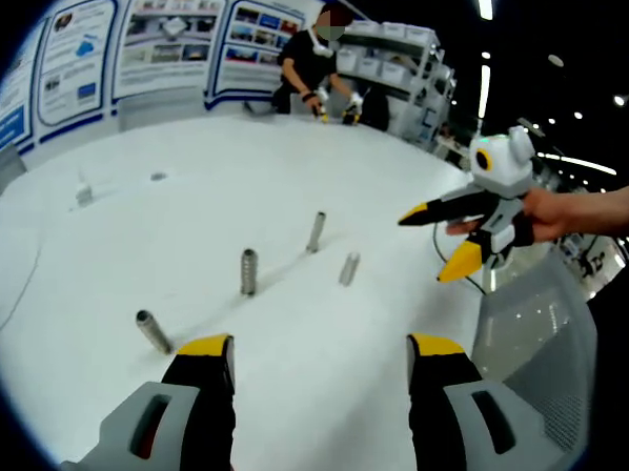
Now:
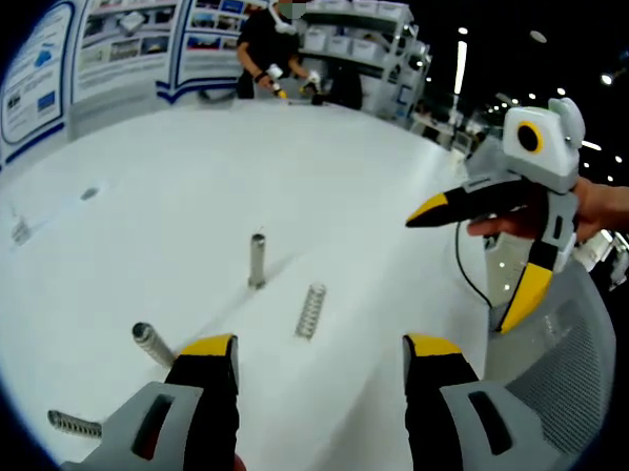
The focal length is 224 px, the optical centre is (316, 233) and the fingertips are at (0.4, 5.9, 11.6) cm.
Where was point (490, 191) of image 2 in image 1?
[462, 201]
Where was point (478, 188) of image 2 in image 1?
[451, 198]
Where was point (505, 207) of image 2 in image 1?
[474, 212]
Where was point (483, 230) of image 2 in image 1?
[458, 231]
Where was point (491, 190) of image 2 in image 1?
[462, 200]
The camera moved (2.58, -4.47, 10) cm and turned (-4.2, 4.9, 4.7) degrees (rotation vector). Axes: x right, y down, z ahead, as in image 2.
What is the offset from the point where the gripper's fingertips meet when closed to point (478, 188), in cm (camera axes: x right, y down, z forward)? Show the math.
In image 1: (451, 198)
Lens distortion: too large to triangulate
Estimated depth ≈ 16.7 cm
Right of the camera ≈ 15.1 cm
Down from the camera ≈ -4.2 cm
Offset = (right, down, depth) - fingertips = (15.1, -4.2, 16.7) - (0.4, 5.9, 11.6) = (14.7, -10.1, 5.1) cm
Between the fingers? no
